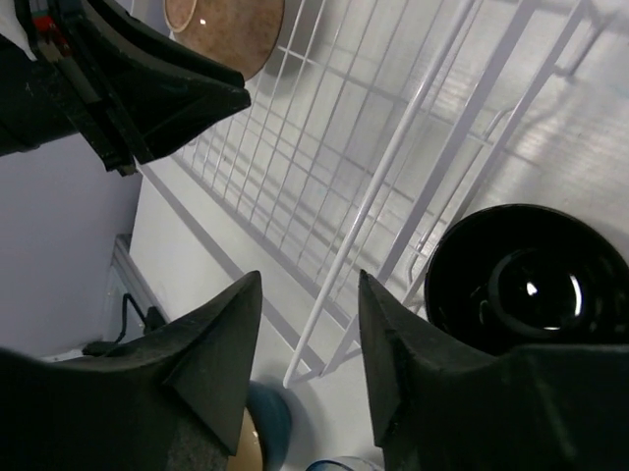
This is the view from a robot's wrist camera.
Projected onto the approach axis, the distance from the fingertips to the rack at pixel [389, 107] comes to 21 centimeters.
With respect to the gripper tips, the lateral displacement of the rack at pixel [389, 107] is 6 centimeters right.
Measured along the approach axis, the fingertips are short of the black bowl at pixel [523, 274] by 6 centimeters.
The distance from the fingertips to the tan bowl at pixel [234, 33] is 27 centimeters.
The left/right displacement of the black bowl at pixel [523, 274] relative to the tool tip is 14 centimeters right.
